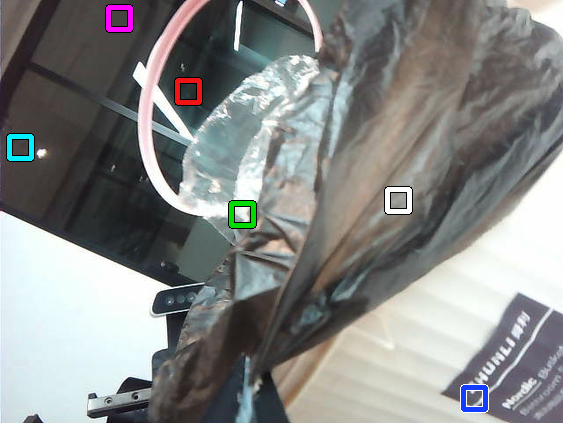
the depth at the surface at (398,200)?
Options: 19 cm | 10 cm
10 cm
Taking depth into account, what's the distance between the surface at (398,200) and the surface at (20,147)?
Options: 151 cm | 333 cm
333 cm
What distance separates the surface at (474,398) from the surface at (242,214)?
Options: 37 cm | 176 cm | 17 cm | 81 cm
17 cm
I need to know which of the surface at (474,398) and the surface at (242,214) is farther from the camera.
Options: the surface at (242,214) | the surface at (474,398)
the surface at (242,214)
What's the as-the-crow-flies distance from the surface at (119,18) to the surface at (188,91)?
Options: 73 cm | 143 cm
73 cm
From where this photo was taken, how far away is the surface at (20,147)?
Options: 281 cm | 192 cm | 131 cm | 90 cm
281 cm
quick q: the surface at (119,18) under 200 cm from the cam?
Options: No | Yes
No
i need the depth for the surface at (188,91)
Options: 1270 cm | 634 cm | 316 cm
316 cm
